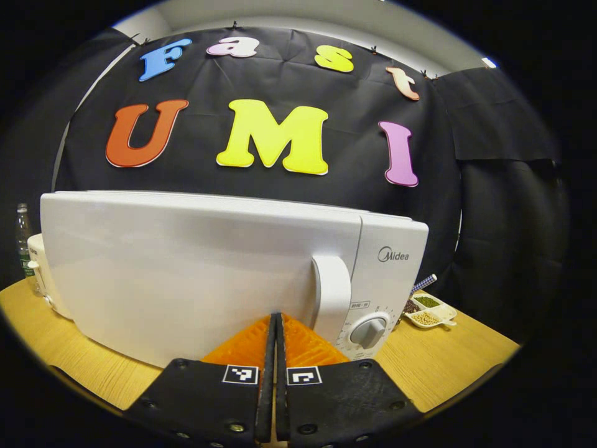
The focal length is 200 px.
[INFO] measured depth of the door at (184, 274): 11.9 cm
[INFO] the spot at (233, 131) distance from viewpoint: 52.3 cm
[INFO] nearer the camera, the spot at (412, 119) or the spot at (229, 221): the spot at (229, 221)
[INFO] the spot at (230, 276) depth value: 12.7 cm
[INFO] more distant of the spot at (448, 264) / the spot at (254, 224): the spot at (448, 264)
